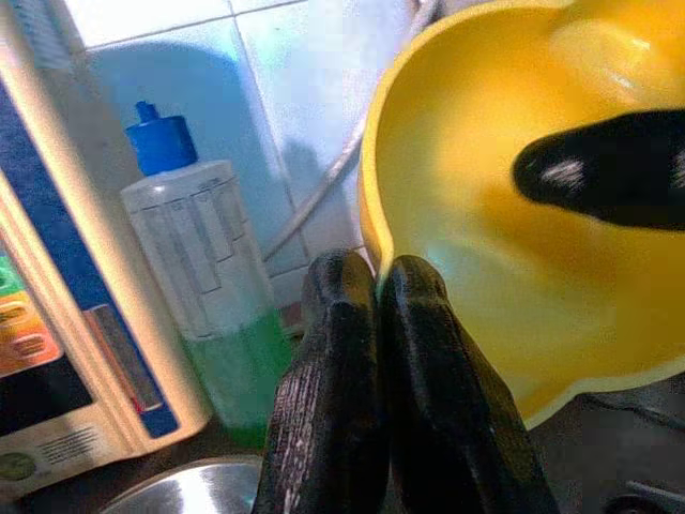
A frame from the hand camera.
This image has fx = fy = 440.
the point at (406,51) vs the point at (304,398) farther: point at (406,51)
the point at (219,352) vs the point at (37,216) nearer: point at (37,216)
the point at (444,32) depth (from camera) (cm): 12.0
the point at (333,380) vs the point at (12,84) closest: point at (333,380)
range the point at (37,216) to the point at (406,51) (cm): 19.3
